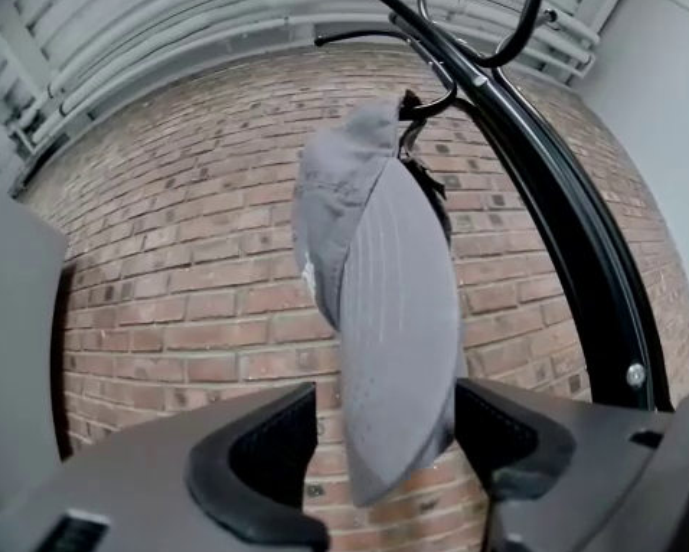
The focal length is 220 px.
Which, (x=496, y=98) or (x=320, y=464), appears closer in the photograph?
(x=496, y=98)

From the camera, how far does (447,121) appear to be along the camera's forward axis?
1.777 ft

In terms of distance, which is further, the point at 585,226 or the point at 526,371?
the point at 526,371

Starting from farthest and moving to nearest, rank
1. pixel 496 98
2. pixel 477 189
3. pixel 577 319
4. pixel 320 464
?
pixel 477 189, pixel 320 464, pixel 496 98, pixel 577 319

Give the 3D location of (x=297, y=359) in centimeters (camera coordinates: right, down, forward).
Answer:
(-8.1, 13.8, 35.3)

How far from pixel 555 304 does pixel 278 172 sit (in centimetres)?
70.9

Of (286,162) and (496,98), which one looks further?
(286,162)

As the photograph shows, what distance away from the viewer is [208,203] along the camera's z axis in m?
0.479

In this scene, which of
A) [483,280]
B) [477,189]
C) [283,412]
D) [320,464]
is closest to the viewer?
[283,412]

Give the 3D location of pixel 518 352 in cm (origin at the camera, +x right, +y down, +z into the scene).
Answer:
(32.7, 15.0, 32.0)

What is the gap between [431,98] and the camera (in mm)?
591

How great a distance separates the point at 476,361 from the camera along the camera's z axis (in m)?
0.324

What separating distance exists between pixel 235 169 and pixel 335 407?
22.58 inches

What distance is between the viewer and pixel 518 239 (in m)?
0.397

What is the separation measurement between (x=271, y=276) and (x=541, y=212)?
40.2cm

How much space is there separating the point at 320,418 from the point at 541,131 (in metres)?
0.438

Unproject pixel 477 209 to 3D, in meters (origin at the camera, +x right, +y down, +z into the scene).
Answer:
(0.301, -0.158, 0.429)

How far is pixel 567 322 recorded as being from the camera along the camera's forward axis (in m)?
0.323

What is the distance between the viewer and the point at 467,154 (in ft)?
1.607

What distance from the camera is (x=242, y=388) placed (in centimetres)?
34.3

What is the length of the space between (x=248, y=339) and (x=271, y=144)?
48.2 centimetres

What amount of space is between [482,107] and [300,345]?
394 millimetres

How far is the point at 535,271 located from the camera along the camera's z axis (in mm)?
369
